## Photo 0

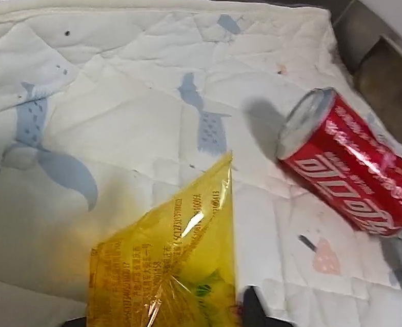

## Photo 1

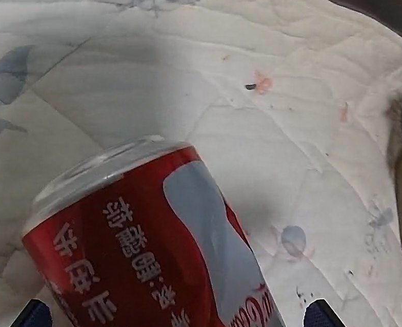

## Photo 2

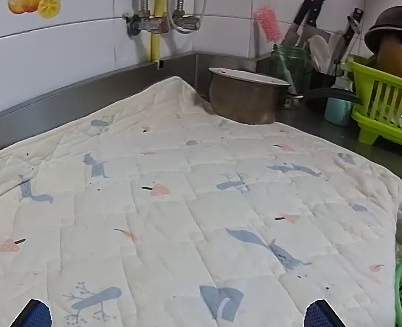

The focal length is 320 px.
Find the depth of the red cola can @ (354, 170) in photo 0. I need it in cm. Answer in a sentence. Its depth is about 18.6 cm.
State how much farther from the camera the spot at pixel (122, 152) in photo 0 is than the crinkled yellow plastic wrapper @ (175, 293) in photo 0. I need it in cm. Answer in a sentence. The spot at pixel (122, 152) in photo 0 is 7.8 cm farther back.
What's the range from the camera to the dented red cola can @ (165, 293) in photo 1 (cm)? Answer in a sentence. That's 7.2 cm.
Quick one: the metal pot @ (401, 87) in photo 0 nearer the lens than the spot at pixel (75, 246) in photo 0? no
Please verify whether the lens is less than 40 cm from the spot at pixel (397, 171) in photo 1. yes
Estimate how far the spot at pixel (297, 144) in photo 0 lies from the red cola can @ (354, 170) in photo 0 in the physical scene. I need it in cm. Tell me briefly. 4.1 cm
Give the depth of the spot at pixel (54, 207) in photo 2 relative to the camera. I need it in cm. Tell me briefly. Roughly 37.3 cm.
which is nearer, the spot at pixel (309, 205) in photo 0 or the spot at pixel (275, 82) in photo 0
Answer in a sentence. That's the spot at pixel (309, 205) in photo 0.
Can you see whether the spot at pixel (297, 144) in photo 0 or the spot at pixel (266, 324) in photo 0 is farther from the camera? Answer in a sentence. I think the spot at pixel (297, 144) in photo 0.
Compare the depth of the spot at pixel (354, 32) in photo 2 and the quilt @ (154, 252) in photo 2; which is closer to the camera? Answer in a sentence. The quilt @ (154, 252) in photo 2 is in front.
